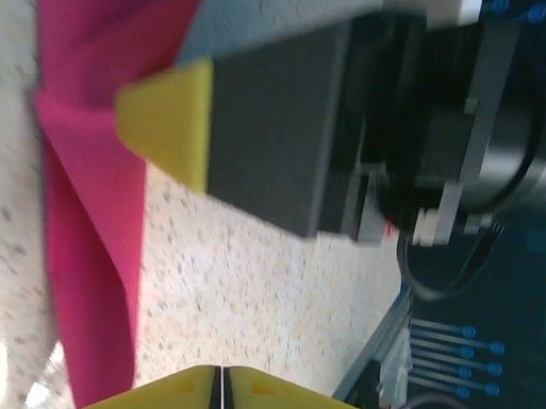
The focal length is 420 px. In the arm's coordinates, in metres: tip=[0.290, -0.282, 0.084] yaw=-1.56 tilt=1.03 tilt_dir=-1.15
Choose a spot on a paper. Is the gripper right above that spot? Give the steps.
Paper: at (89, 287)
Where the gripper would land: (34, 322)
Error right in the picture ≈ 0.019 m
Error up in the picture ≈ 0.009 m
Picture right, in the arm's axes = (cos(yaw), sin(yaw)) = (cos(-1.56), sin(-1.56)) = (0.011, -1.000)
Picture up, in the arm's axes = (-sin(yaw), cos(yaw)) = (1.000, 0.011)
Move = error right * picture right + error up * picture up = 0.019 * (0.011, -1.000) + 0.009 * (1.000, 0.011) = (0.009, -0.019) m
Target = tip + move = (0.290, -0.282) + (0.009, -0.019) = (0.299, -0.301) m
Distance to move = sqrt(0.009^2 + (-0.019)^2) = 0.021 m
Lined up (within 0.02 m)? 0.021 >= 0.02, so no
